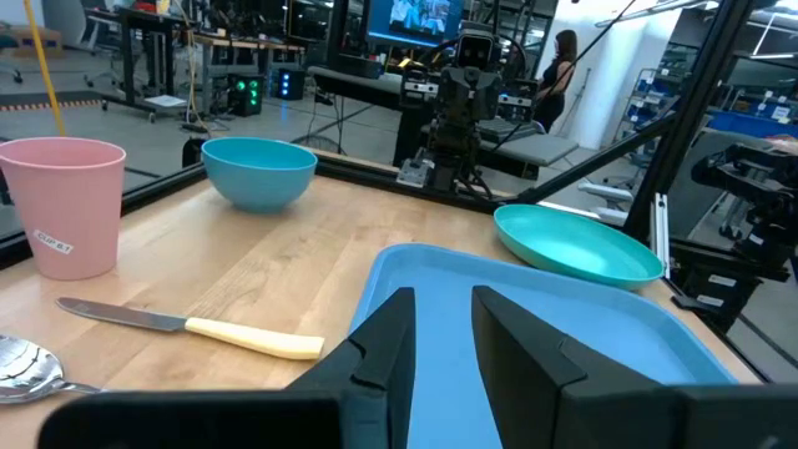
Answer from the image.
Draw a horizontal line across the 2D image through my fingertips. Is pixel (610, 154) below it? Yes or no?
No.

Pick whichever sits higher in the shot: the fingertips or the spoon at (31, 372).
The fingertips.

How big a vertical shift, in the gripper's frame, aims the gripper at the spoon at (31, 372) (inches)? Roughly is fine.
down: 4

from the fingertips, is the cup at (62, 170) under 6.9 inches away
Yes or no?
No.

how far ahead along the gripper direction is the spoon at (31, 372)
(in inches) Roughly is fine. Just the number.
4

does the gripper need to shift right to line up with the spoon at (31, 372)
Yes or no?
No.

